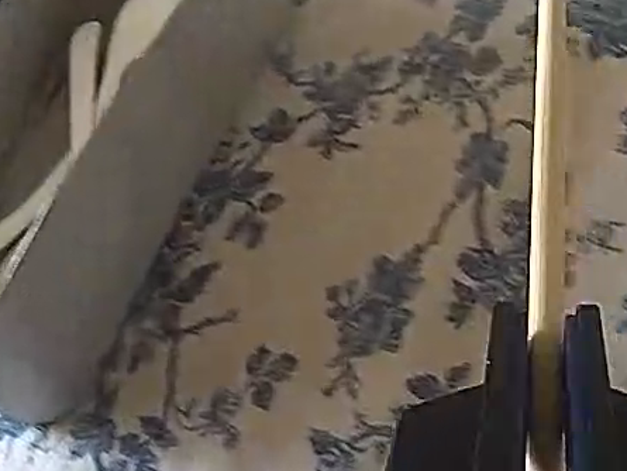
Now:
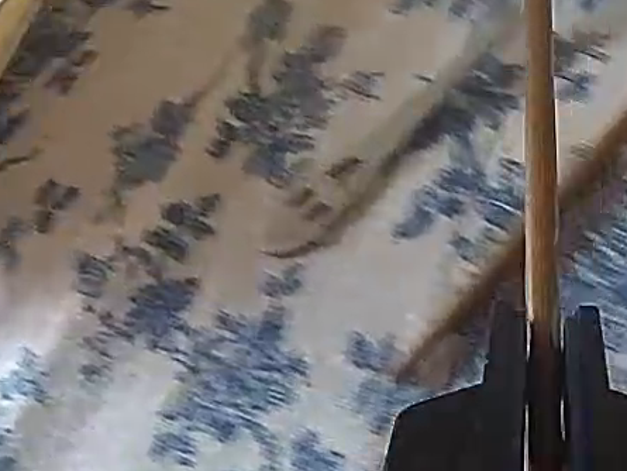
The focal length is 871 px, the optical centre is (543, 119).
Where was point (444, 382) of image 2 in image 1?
out of view
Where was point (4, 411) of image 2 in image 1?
out of view
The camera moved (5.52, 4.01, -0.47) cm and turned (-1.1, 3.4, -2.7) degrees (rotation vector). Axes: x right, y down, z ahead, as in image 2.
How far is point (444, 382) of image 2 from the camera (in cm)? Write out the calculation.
Match in image 1: out of view, so can't triangulate
Depth by eye ≈ 19.8 cm
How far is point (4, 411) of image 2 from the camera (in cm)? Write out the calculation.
Match in image 1: out of view, so can't triangulate
Depth by eye ≈ 19.8 cm
